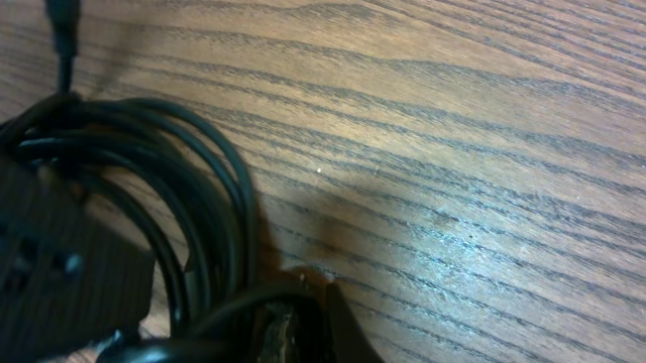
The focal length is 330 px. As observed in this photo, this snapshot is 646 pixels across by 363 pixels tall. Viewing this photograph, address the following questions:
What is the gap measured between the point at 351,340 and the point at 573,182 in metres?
0.09

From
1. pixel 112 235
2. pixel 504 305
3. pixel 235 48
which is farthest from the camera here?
pixel 235 48

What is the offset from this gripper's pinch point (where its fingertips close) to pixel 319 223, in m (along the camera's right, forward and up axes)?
(0.000, 0.010, 0.021)

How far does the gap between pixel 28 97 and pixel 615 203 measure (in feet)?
0.69

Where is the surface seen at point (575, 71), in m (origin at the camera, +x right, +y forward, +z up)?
(0.085, 0.107, 0.036)

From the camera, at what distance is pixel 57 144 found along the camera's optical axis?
0.371 feet

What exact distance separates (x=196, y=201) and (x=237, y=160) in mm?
19

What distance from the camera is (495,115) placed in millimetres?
106

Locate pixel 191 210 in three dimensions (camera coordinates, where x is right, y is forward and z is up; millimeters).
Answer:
(-42, 107, -10)

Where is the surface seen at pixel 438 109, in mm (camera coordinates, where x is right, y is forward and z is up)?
(40, 109, 24)

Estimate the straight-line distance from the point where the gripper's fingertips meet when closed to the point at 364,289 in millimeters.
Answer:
14

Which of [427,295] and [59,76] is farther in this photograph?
[59,76]

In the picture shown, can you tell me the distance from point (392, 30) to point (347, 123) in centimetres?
4.0

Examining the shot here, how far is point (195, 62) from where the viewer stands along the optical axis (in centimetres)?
12.5

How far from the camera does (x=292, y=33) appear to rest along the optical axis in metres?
0.12

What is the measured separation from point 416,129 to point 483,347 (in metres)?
0.07

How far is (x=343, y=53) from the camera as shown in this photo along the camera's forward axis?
0.12 meters

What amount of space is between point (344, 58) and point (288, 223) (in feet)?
0.20

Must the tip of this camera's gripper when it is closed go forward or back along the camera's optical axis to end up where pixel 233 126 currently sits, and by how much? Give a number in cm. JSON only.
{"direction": "forward", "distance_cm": 2.1}

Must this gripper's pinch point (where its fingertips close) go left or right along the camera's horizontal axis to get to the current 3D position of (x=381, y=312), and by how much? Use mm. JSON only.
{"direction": "right", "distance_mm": 18}

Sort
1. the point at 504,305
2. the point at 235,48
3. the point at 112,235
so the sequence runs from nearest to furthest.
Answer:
the point at 112,235
the point at 504,305
the point at 235,48

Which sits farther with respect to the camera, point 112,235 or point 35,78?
point 35,78

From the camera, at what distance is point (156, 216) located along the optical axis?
4.41 inches

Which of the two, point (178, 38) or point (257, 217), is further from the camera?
point (178, 38)

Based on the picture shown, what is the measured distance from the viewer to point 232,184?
109 millimetres

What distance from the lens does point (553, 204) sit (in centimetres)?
9.8

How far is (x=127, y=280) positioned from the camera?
0.210 ft
